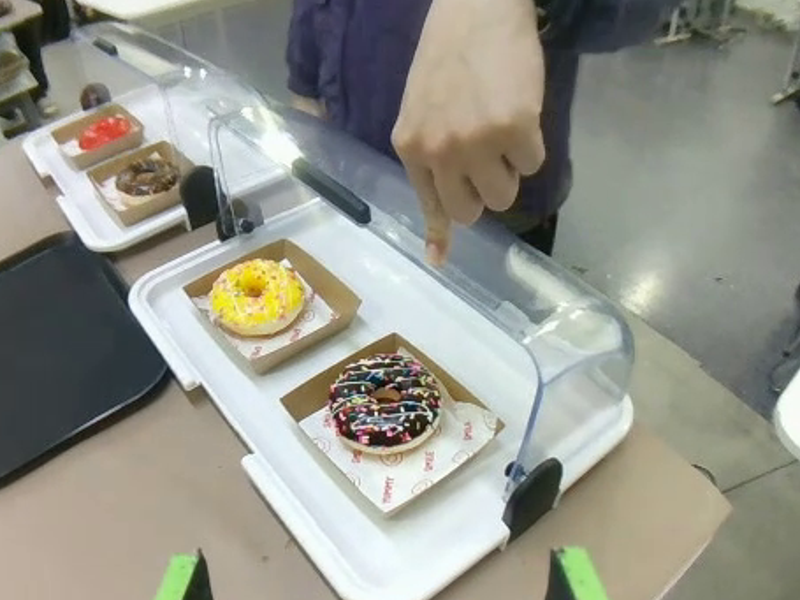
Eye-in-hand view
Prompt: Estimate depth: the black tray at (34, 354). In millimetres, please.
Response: approx. 631 mm

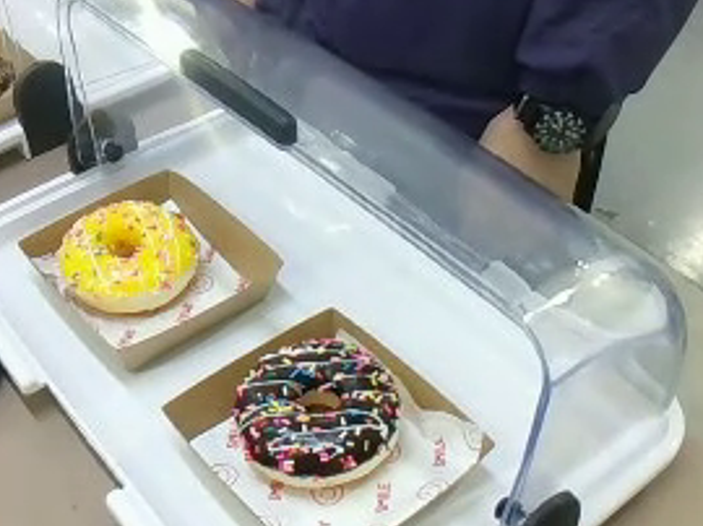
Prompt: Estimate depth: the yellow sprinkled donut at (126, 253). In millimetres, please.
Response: approx. 636 mm

